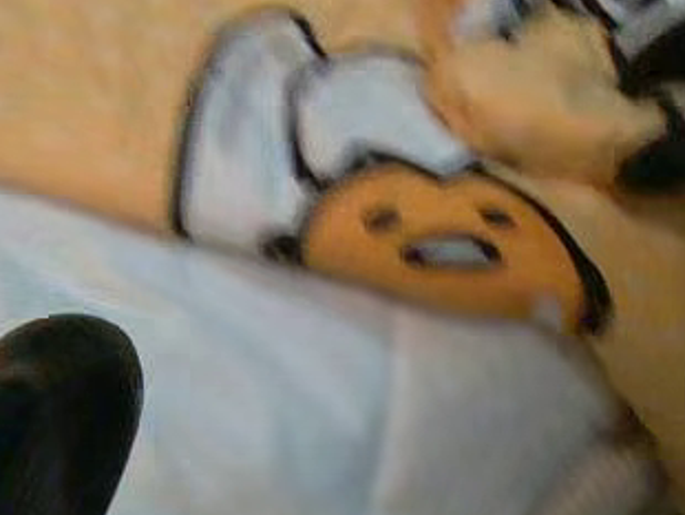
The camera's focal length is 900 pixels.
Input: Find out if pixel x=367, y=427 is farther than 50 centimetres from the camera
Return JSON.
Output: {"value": false}
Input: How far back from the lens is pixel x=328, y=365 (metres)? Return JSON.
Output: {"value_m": 0.297}
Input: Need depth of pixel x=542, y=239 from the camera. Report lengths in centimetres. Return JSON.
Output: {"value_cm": 30.8}
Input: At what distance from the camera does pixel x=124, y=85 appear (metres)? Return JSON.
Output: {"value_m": 0.336}
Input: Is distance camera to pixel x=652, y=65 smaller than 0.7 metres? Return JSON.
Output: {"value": true}
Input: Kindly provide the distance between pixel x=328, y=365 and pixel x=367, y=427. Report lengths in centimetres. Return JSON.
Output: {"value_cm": 2.4}
